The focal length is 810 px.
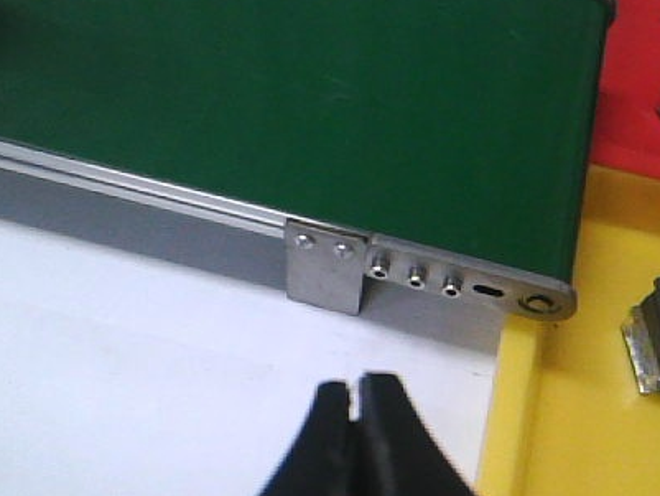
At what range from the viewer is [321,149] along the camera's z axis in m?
0.318

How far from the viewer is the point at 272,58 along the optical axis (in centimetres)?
33.9

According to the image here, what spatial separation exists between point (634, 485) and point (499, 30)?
19.6 centimetres

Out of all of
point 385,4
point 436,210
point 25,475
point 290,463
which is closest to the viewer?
point 290,463

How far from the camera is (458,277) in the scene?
29.9 centimetres

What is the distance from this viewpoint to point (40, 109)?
12.71 inches

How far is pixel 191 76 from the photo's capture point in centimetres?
33.3

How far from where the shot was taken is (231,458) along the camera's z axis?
13.06 inches

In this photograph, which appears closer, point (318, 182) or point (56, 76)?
point (318, 182)

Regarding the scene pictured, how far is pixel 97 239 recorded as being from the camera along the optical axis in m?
0.376

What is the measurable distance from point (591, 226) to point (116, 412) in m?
0.229

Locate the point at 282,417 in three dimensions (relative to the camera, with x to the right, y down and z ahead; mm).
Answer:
(-20, 70, 340)

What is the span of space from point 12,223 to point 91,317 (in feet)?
0.206

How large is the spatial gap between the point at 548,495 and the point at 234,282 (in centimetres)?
16.0

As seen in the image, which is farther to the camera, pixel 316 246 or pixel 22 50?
pixel 22 50

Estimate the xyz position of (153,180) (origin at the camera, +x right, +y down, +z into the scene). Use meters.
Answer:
(-0.067, -0.026, 0.310)

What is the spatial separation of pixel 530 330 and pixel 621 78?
0.175 meters

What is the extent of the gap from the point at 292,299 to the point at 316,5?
0.130 m

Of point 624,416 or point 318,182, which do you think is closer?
point 318,182

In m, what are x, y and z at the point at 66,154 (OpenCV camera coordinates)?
(-0.101, -0.036, 0.313)

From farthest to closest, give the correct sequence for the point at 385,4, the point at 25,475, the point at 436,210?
the point at 385,4 → the point at 25,475 → the point at 436,210

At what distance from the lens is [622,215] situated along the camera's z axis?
376mm

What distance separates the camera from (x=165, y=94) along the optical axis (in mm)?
328
